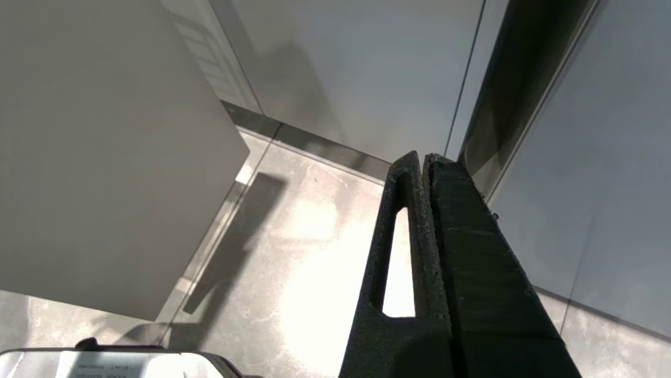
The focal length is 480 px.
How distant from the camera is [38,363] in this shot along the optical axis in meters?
0.58

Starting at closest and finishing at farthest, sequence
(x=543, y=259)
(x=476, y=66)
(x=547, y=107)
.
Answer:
(x=547, y=107) → (x=476, y=66) → (x=543, y=259)

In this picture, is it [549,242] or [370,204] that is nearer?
[549,242]

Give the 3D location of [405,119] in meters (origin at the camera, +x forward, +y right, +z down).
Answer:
(0.621, 0.093, -0.092)

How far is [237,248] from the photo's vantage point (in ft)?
2.88

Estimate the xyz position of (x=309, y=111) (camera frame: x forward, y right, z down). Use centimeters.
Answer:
(74.3, -3.8, -12.0)

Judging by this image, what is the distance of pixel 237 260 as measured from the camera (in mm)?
870

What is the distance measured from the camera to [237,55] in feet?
2.23

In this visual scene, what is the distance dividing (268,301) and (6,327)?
1.437 ft

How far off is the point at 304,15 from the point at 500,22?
0.698ft

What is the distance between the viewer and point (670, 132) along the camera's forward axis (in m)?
0.31

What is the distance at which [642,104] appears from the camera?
0.30 metres

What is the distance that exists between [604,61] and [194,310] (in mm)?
760

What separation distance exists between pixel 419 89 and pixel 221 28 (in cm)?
27.4

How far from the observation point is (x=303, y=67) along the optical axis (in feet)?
2.05

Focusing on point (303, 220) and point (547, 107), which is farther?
point (303, 220)

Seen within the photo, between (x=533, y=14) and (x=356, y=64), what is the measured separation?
22.4 cm

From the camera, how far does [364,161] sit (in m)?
0.91

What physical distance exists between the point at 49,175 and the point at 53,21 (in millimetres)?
134

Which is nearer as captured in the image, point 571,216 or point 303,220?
point 571,216

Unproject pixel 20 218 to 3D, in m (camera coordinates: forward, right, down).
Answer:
(0.444, -0.273, 0.026)

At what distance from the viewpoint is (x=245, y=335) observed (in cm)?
83.2

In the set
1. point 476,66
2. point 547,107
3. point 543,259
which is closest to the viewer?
point 547,107
